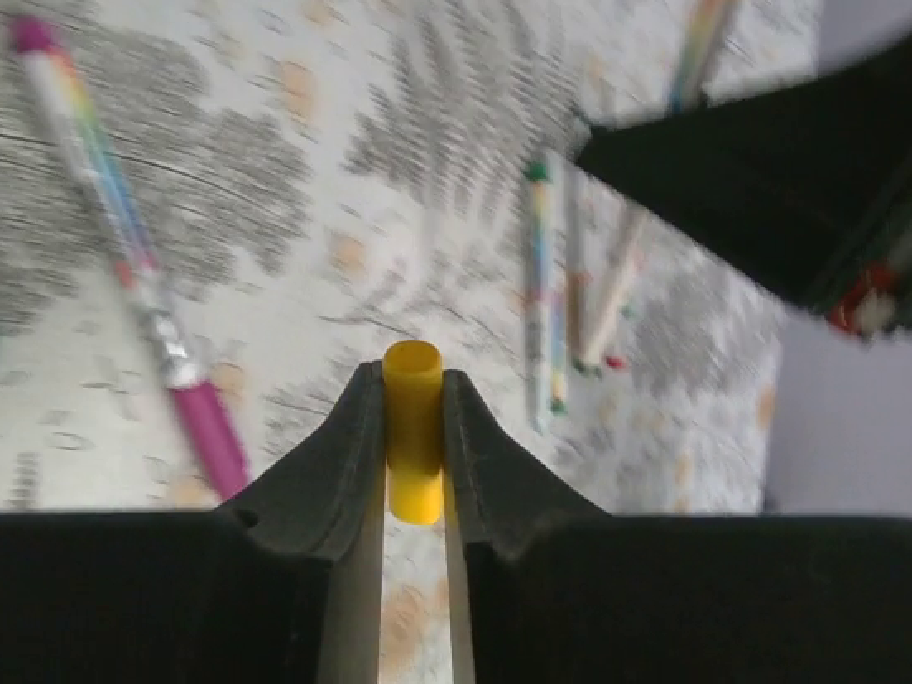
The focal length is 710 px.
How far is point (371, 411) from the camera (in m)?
0.115
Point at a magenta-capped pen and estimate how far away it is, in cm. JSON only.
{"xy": [63, 100], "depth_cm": 16.7}
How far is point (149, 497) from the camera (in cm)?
20.6
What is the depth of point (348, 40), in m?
0.238
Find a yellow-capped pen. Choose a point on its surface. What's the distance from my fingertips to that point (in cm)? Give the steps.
Where the fingertips would meet: at (420, 384), depth ≈ 14.9 cm
Yellow-capped pen: at (409, 360), depth ≈ 12.9 cm
Forward = object depth − fingertip depth = 12.9 − 14.9 = -2.0 cm
Right of the fingertips ≈ -0.2 cm
Down from the fingertips ≈ -0.7 cm
Distance = √(forward² + right² + down²) = √((-2.0)² + (-0.2)² + (-0.7)²) = 2.1 cm
